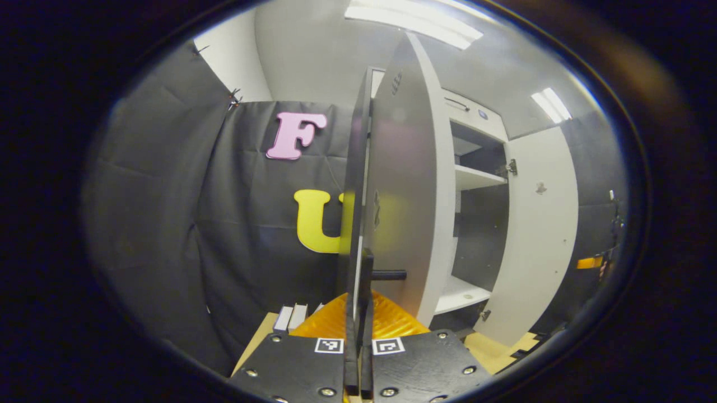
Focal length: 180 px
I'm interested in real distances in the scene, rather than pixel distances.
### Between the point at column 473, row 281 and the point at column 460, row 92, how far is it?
about 865 millimetres

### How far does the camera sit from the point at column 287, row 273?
about 747 millimetres

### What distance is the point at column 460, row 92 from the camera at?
about 462 millimetres

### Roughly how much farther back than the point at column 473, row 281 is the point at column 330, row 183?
about 275 millimetres

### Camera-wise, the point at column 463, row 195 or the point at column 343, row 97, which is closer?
the point at column 463, row 195

